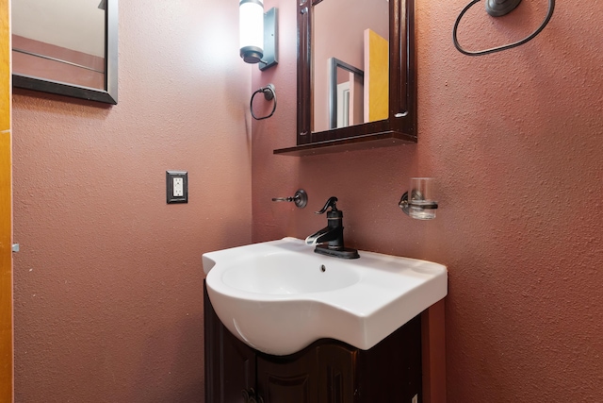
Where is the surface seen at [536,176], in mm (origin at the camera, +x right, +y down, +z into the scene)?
(516, -56, 632)

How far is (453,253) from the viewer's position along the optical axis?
751 mm

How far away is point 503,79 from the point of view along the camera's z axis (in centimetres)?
68

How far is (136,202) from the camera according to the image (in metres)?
0.98

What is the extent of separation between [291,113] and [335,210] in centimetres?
46

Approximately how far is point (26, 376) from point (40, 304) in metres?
0.19

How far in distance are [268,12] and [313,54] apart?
1.16 feet

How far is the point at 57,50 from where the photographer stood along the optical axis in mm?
840

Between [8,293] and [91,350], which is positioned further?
[91,350]

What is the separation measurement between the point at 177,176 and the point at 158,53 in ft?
1.42

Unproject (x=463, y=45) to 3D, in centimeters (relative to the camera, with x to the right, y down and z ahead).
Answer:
(41, -39, 73)

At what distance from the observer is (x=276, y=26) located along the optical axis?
1.18 m

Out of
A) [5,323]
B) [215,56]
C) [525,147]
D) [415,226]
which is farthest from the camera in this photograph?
[215,56]

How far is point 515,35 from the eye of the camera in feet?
2.16

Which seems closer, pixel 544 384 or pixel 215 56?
pixel 544 384

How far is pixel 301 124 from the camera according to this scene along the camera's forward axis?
106 cm

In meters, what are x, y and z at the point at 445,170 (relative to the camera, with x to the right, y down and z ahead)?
(0.38, -0.08, 0.76)

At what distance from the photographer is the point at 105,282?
93 cm

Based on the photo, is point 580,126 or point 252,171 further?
point 252,171

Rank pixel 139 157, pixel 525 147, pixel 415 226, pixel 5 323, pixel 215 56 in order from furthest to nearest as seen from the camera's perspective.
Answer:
pixel 215 56
pixel 139 157
pixel 415 226
pixel 525 147
pixel 5 323

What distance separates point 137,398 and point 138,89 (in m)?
1.06

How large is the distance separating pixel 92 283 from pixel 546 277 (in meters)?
1.23

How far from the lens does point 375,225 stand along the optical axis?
35.6 inches
